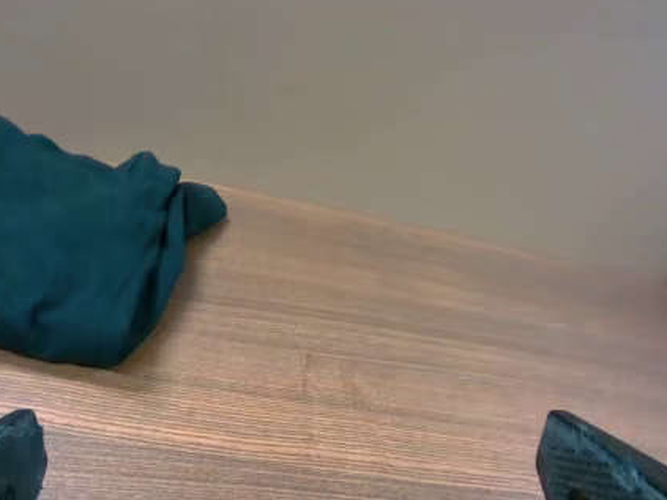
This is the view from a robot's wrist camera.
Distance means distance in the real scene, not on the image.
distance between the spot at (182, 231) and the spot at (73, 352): 14.2 centimetres
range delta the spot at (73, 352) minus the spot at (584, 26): -27.2 centimetres
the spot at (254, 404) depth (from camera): 33.0 centimetres
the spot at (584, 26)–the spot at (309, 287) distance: 41.3 centimetres
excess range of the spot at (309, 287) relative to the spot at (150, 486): 21.4 centimetres
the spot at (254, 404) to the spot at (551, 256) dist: 52.8 centimetres
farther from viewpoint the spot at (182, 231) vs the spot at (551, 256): the spot at (551, 256)
